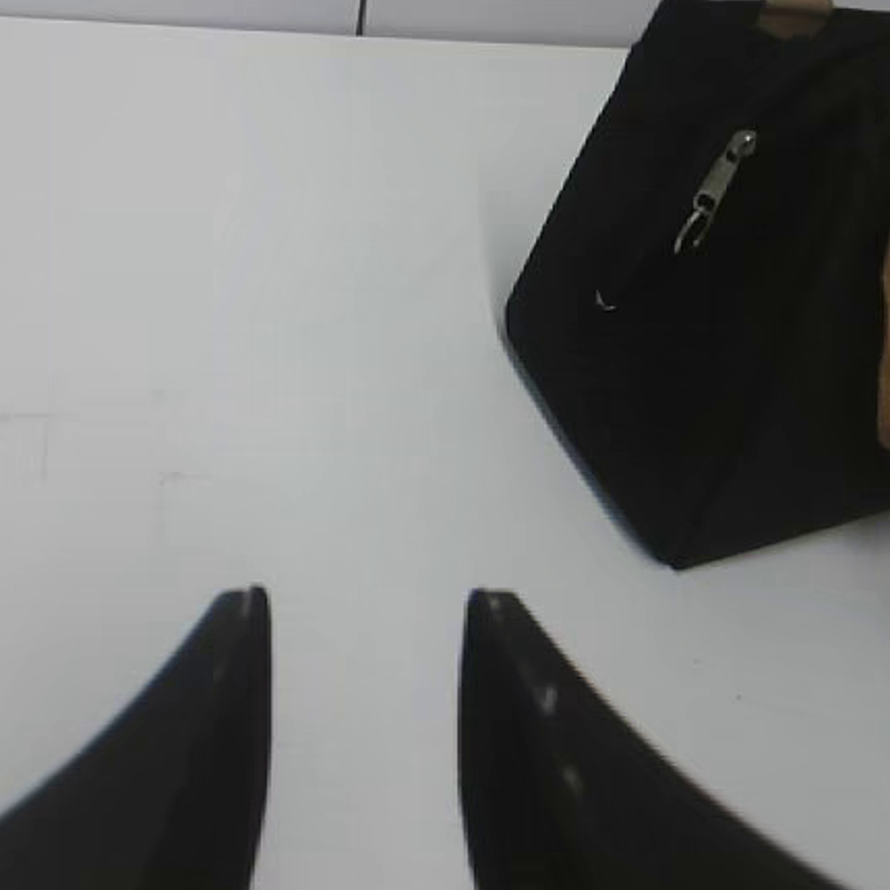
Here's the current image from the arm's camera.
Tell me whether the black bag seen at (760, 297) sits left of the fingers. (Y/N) N
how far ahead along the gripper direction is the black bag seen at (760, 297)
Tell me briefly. The black bag seen at (760, 297): 24.0 centimetres.
